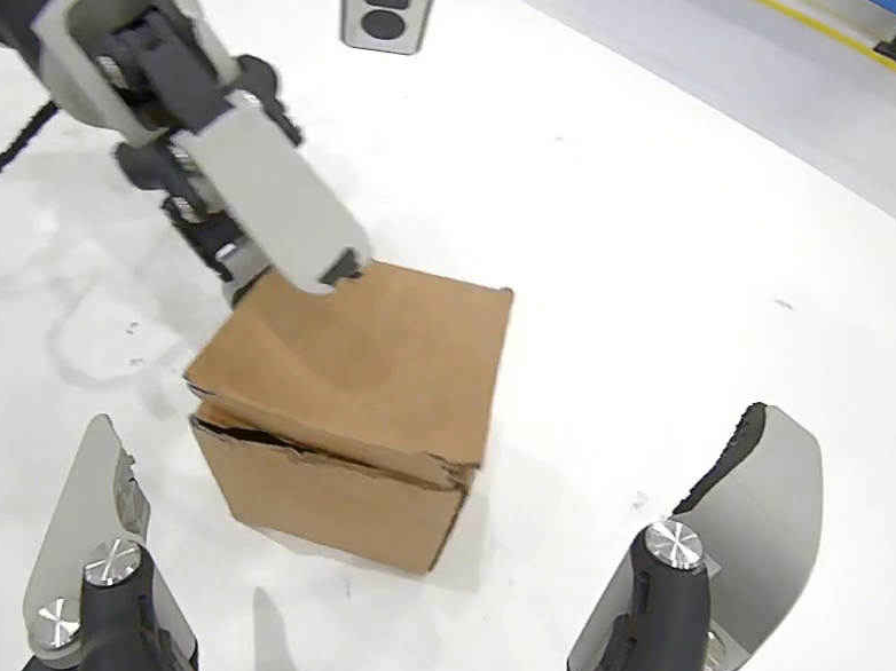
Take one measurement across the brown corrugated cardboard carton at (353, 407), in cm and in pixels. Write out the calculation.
True size ≈ 8.2 cm
Endpoints: (187, 371), (486, 436)
Apparent size = √((486 - 187)² + (436 - 371)²) = 306 px
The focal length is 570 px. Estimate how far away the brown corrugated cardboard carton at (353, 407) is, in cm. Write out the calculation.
Depth = focal length · true size / apparent size = 570 · 8.2 / 306 = 15.3 cm
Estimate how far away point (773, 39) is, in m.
1.890
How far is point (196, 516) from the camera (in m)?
0.226
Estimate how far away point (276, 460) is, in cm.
16.9
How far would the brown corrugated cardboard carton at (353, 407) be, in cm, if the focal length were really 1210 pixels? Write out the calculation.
Depth = focal length · true size / apparent size = 1210 · 8.2 / 306 = 32.4 cm
